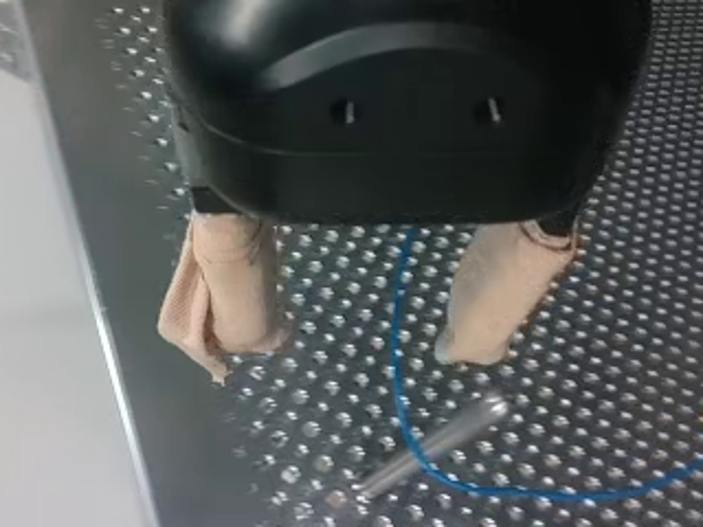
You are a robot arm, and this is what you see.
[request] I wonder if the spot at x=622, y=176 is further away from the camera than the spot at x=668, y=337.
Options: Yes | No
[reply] Yes
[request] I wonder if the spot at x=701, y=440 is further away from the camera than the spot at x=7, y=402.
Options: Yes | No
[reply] Yes
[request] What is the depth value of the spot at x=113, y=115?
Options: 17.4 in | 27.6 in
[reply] 17.4 in
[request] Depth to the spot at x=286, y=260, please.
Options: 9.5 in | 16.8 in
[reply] 16.8 in
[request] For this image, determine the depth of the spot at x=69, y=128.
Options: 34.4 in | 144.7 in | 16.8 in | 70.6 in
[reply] 16.8 in
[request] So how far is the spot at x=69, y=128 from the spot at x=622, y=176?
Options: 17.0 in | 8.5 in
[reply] 17.0 in
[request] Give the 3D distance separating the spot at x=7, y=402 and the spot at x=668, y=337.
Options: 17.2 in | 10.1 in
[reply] 17.2 in
